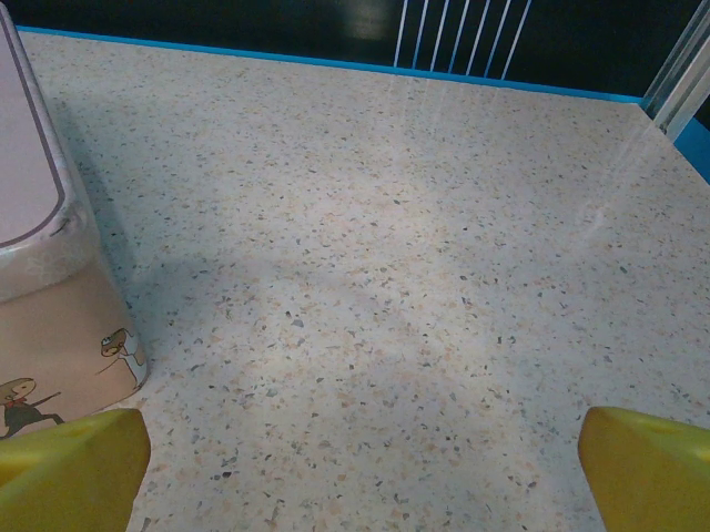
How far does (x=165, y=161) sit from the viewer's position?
267 mm

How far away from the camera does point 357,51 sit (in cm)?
42.1

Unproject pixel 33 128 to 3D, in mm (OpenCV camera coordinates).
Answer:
(-100, -44, 133)

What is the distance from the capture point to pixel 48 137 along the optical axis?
0.13m

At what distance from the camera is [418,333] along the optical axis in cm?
20.1

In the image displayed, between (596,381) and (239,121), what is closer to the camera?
(596,381)

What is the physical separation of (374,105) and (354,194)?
0.387 ft

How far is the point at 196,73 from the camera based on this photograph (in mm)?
349

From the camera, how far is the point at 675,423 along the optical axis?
3.16 inches

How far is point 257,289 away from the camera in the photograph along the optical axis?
20.8cm

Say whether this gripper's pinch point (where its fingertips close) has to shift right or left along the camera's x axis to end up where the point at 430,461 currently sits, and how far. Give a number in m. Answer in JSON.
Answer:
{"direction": "right", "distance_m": 0.027}

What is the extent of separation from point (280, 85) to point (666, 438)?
0.35m

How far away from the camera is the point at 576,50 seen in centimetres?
41.8

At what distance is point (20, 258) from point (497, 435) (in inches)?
6.61

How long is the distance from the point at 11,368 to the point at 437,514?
142 mm

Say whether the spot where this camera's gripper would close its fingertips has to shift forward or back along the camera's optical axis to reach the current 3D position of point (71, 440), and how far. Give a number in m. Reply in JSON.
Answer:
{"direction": "back", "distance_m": 0.017}

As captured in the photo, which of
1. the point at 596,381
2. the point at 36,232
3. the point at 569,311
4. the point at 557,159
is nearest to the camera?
the point at 36,232

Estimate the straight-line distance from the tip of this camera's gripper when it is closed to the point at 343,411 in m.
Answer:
0.08

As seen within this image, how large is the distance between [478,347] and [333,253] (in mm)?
87

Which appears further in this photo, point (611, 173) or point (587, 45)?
point (587, 45)

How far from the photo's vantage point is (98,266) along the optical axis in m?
0.13

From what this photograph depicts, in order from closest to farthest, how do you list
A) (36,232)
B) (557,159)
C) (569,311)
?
(36,232), (569,311), (557,159)

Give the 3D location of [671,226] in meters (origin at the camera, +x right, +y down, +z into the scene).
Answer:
(0.206, -0.029, 0.281)

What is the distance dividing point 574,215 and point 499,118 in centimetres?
12.3

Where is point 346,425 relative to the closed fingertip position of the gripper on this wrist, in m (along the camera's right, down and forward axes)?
(-0.005, 0.025, 0.075)

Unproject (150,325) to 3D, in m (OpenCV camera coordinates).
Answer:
(-0.090, 0.024, 0.188)

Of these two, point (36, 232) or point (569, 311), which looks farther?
point (569, 311)
